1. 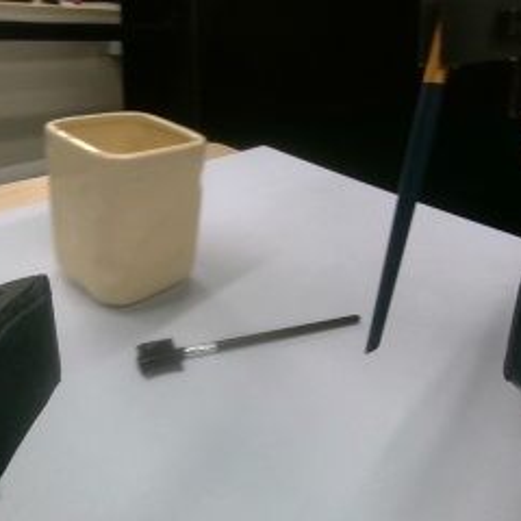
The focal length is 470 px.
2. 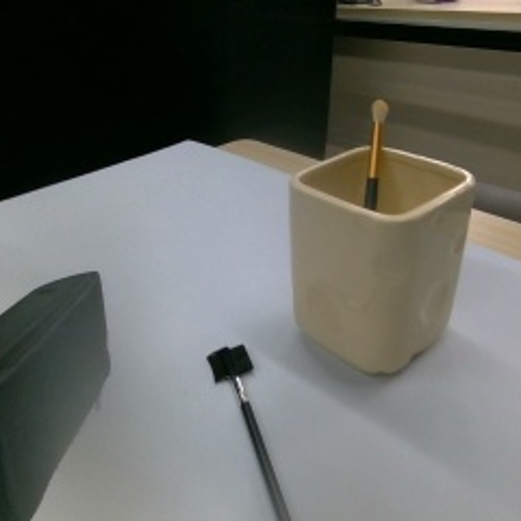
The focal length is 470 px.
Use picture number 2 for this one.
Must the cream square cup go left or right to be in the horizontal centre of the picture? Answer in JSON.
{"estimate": "left"}
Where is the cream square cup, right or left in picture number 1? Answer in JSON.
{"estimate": "left"}
